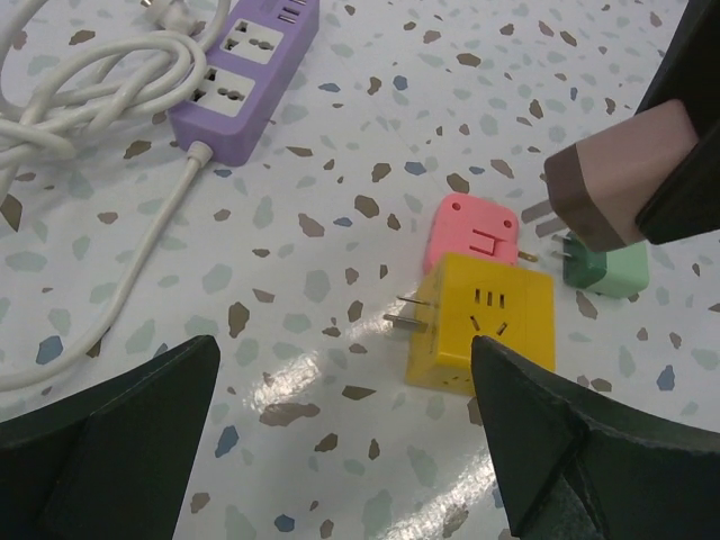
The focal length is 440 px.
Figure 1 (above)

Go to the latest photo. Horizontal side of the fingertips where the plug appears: right
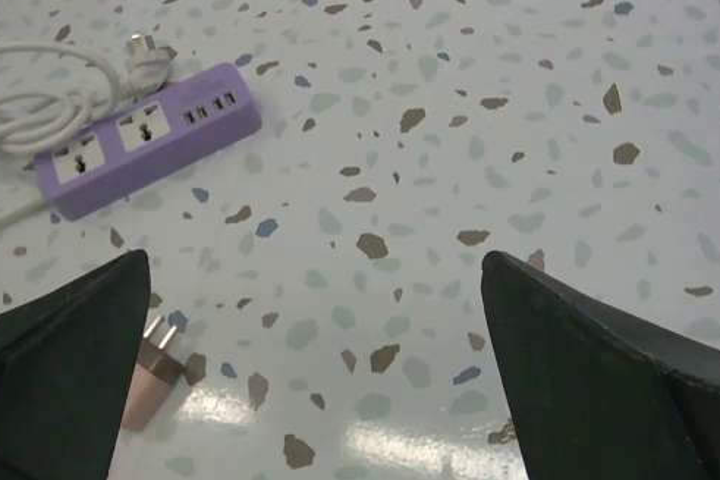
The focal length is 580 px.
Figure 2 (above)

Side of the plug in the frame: left.
